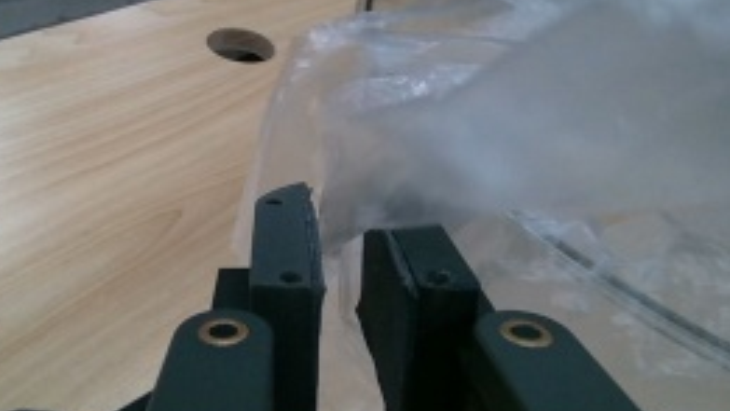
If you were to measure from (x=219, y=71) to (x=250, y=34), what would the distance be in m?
0.06

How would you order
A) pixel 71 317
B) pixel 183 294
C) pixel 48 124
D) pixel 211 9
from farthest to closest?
pixel 211 9 → pixel 48 124 → pixel 183 294 → pixel 71 317

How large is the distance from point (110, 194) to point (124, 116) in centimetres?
6.7

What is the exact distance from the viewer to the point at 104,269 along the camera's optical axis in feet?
0.82

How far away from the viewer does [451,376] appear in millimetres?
83

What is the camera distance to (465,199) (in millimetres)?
115

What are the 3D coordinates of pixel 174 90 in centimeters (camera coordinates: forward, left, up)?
(36.2, 11.7, 7.1)

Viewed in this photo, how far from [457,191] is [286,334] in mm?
49

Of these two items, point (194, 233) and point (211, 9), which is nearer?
point (194, 233)

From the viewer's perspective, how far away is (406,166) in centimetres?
11.0

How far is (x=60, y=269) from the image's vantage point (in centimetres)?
24.3

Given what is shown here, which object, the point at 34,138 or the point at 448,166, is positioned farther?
the point at 34,138

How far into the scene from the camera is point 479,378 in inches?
2.87

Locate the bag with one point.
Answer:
(588, 76)

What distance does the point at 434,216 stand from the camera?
113mm

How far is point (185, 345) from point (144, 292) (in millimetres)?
195

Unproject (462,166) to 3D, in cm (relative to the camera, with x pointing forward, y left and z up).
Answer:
(11.4, -1.7, 0.7)

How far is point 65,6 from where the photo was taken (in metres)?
1.65
